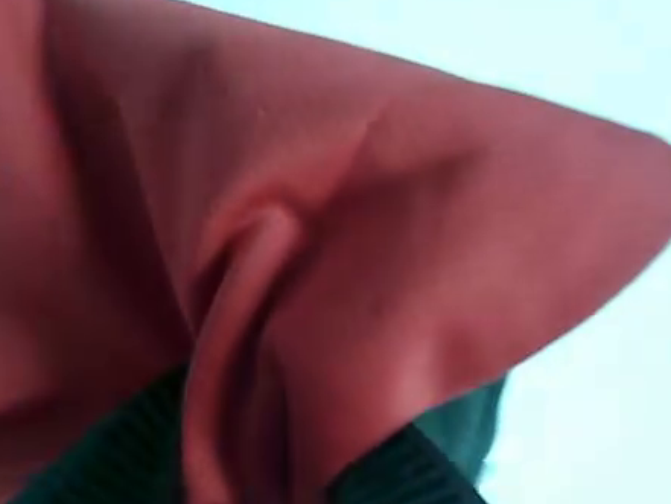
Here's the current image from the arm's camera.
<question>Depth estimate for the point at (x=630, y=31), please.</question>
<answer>Approximately 0.290 m.</answer>
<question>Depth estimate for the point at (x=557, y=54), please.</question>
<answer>Approximately 0.278 m.</answer>
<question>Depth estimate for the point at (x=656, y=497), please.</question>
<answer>Approximately 0.294 m.</answer>
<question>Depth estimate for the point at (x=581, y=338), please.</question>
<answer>Approximately 0.283 m.</answer>
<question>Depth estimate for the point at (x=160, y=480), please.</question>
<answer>Approximately 0.097 m.</answer>
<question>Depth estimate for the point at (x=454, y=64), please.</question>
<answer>Approximately 0.263 m.</answer>
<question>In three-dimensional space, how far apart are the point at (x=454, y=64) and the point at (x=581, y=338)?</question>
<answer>Somewhere around 0.120 m.</answer>
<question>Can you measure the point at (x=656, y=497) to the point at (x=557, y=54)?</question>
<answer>The distance is about 0.187 m.</answer>
